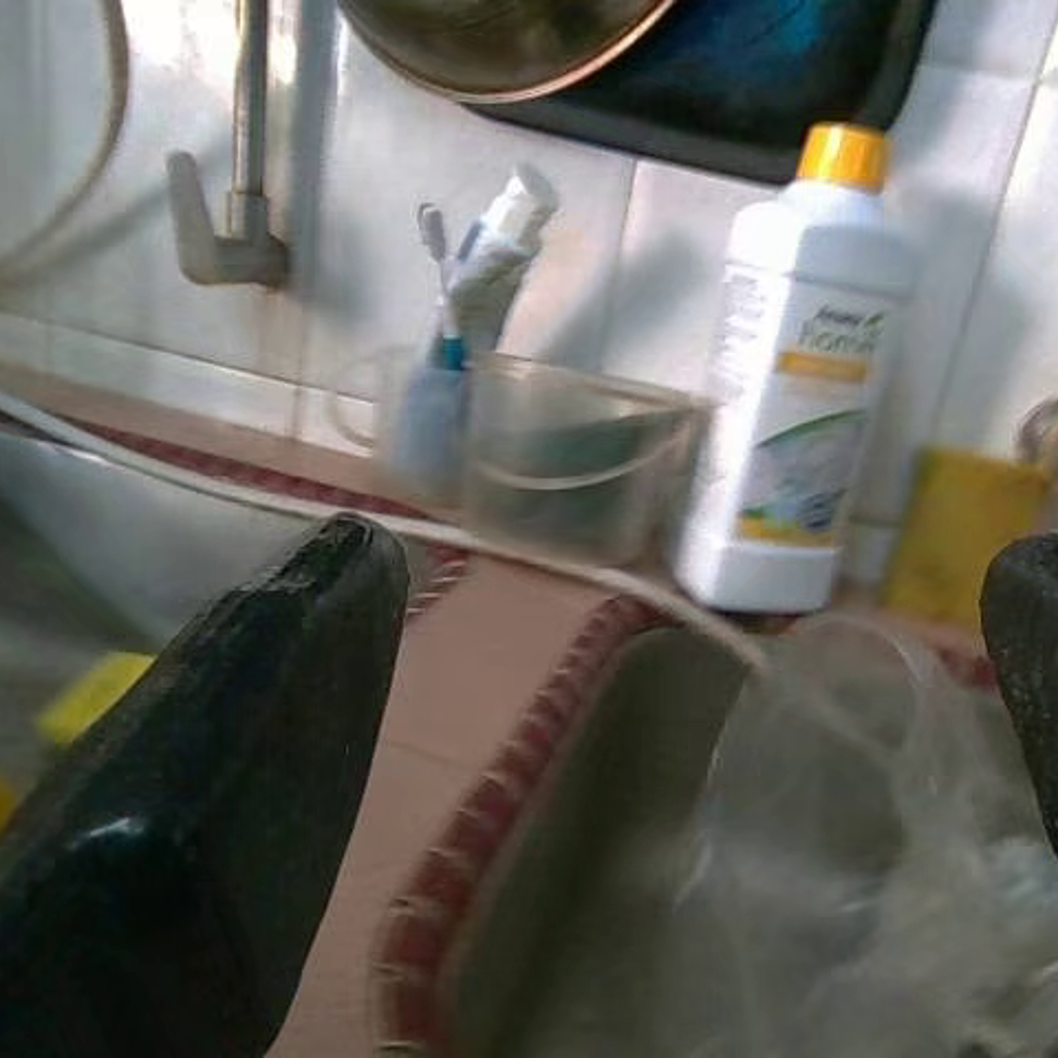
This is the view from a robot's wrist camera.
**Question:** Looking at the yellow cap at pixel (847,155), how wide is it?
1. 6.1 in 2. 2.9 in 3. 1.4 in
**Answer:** 3

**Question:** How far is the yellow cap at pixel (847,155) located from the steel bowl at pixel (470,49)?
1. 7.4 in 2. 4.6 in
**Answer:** 1

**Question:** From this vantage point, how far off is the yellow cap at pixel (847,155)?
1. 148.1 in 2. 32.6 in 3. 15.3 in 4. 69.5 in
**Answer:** 3

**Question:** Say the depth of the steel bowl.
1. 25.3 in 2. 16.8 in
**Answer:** 2

